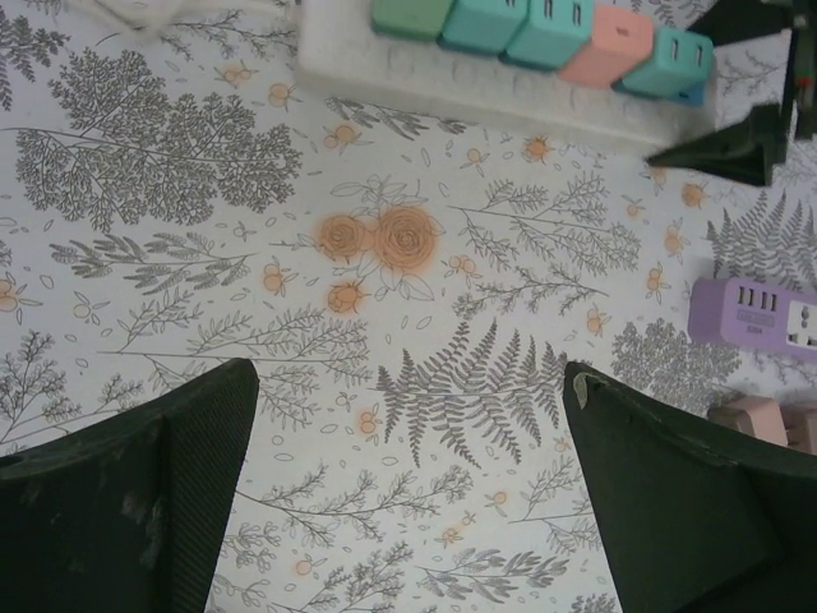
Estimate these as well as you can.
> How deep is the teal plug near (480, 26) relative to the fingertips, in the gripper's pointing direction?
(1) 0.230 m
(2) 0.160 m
1
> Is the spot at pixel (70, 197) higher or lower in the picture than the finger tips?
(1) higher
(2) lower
1
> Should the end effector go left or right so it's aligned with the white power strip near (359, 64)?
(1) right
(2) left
2
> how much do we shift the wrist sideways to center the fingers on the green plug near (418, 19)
0.004 m right
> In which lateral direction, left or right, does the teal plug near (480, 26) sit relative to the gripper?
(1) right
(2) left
1
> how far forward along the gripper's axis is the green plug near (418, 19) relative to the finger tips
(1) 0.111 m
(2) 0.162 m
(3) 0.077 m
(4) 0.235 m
4
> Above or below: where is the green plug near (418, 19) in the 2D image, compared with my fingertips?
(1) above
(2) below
1
